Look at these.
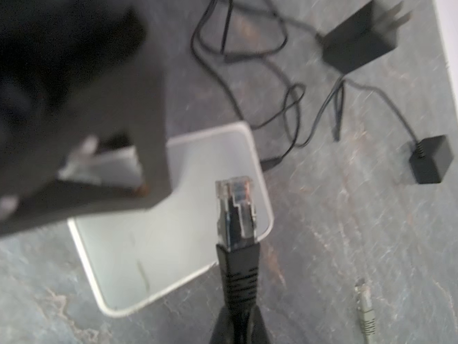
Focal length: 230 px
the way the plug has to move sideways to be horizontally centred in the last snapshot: left.
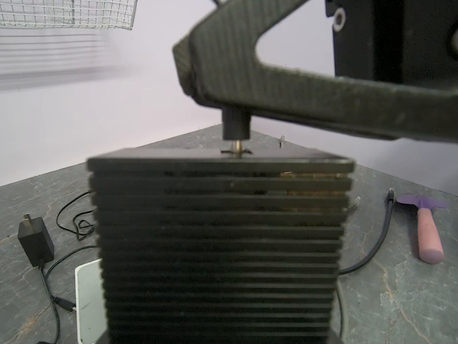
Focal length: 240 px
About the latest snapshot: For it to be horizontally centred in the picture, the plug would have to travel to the right.
